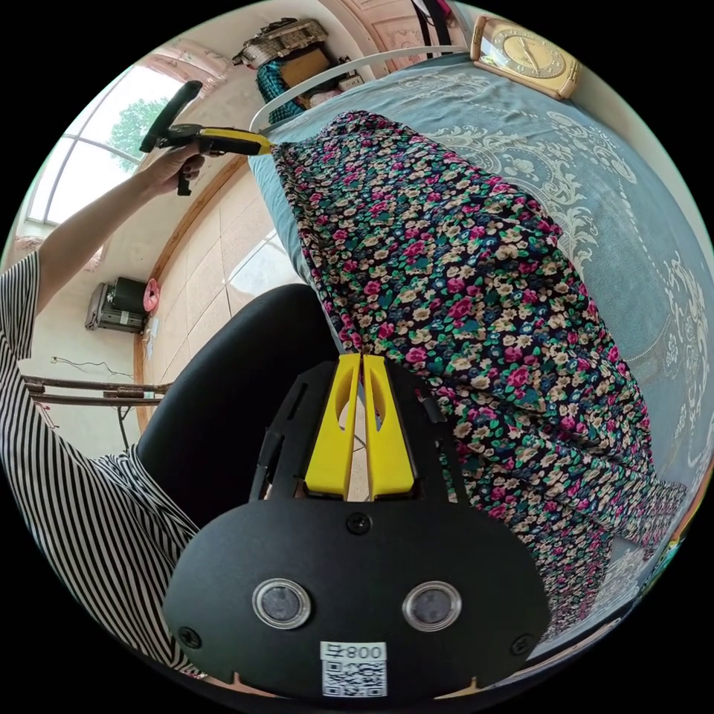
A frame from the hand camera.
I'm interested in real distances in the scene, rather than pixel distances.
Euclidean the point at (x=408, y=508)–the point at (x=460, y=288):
218 mm
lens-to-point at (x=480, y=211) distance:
185 mm
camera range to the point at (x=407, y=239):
233 mm
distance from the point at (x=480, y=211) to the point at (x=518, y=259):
76 mm
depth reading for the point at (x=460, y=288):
202 mm
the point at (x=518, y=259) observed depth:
171 mm
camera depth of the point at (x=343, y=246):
269 mm
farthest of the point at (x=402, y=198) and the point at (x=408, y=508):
the point at (x=402, y=198)
